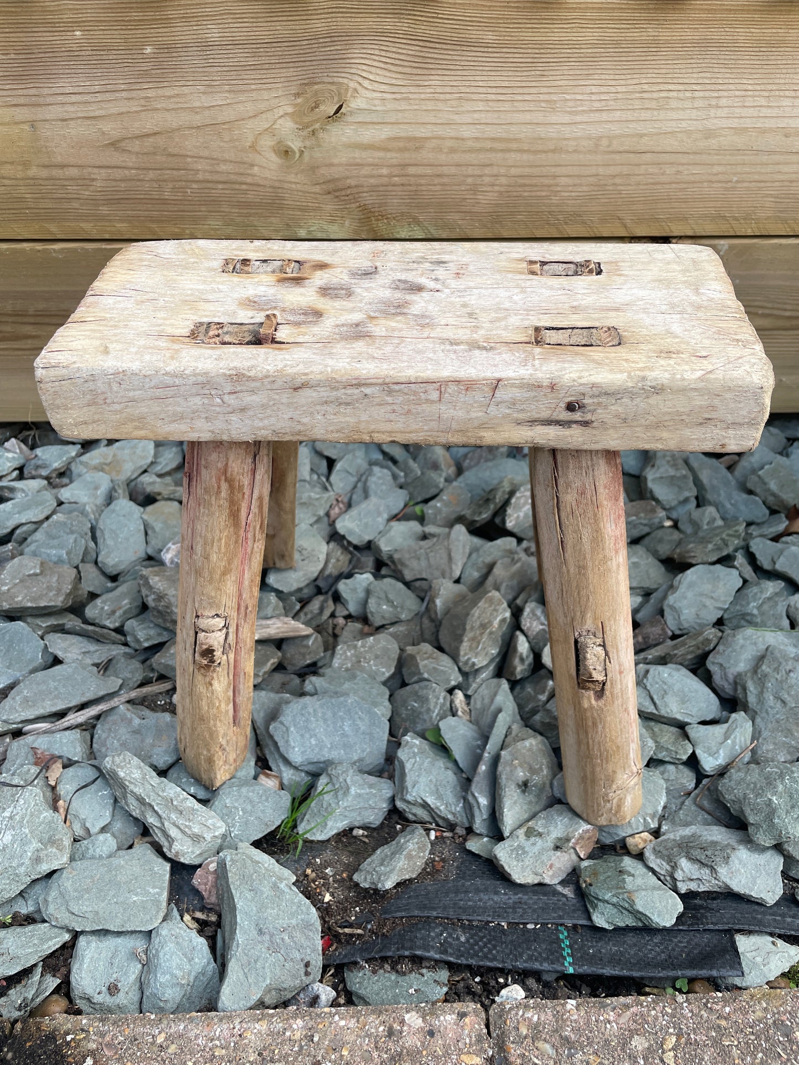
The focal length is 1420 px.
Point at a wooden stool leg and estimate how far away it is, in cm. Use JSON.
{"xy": [590, 627], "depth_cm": 72.8}
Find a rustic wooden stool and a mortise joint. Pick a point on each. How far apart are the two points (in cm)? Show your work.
Rustic wooden stool: at (409, 384), depth ≈ 64.8 cm
Mortise joint: at (234, 331), depth ≈ 67.9 cm
Gap in the image plane ≈ 8.8 cm
Depth gap = 67.9 - 64.8 = 3.1 cm
Distance = √(gap in the image plane² + depth gap²) = √(8.8² + 3.1²) = 9.3 cm
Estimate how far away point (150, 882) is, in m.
0.734
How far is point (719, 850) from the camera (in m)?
0.748
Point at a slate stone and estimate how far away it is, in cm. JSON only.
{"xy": [263, 932], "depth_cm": 70.8}
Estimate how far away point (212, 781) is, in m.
0.789
